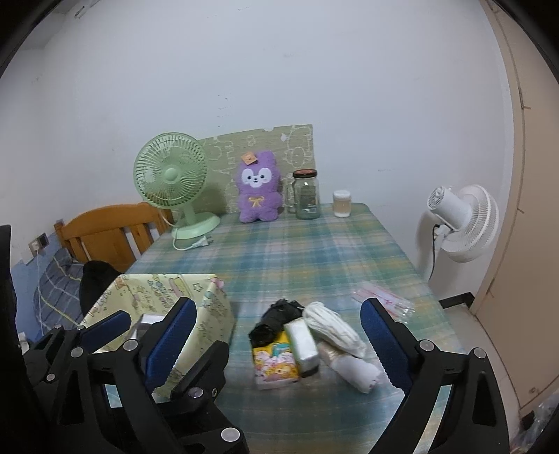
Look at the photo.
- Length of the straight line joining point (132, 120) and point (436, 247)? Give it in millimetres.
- Just about 1214 mm.
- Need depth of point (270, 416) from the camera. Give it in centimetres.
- That's 18.3 cm.
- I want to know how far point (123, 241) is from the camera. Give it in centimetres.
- Looks like 81.1 cm.
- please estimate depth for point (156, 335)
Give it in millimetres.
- Looks like 75 mm.
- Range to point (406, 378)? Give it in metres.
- About 0.057 m from the camera.
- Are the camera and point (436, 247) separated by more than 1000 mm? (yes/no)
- no
